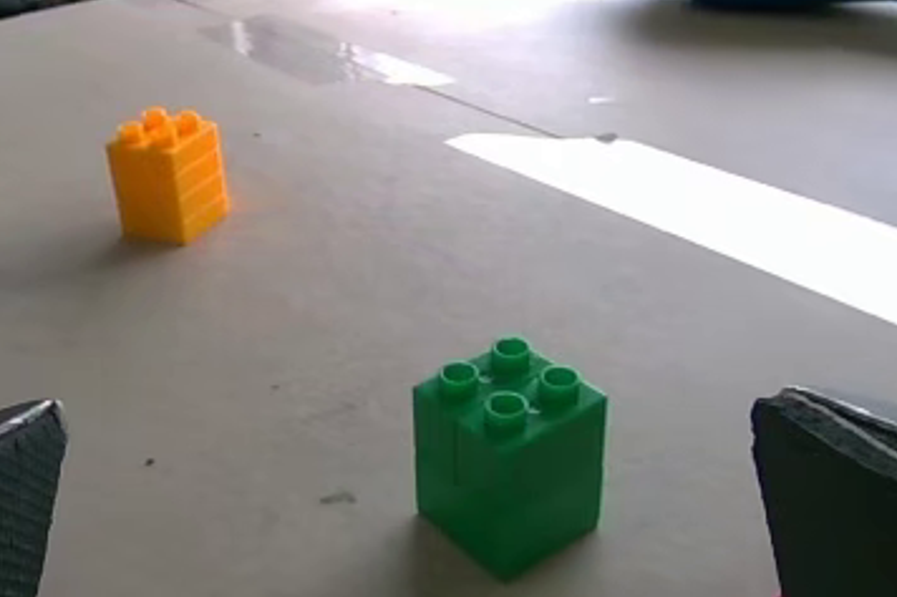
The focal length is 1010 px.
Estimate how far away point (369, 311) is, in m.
0.328
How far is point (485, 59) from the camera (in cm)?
55.2
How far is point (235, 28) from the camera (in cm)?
65.5
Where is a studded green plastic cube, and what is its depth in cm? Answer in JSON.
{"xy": [507, 419], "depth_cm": 20.9}
